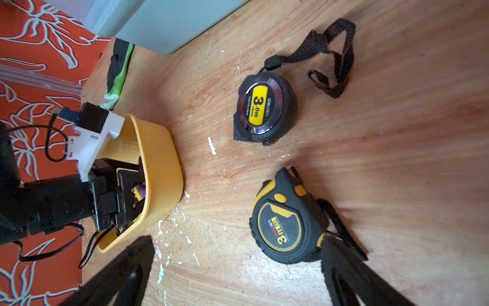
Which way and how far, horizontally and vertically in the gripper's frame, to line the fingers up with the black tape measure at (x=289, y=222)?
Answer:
3.9cm right and 2.3cm down.
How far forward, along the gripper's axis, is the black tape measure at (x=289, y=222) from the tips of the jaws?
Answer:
~3.7cm.
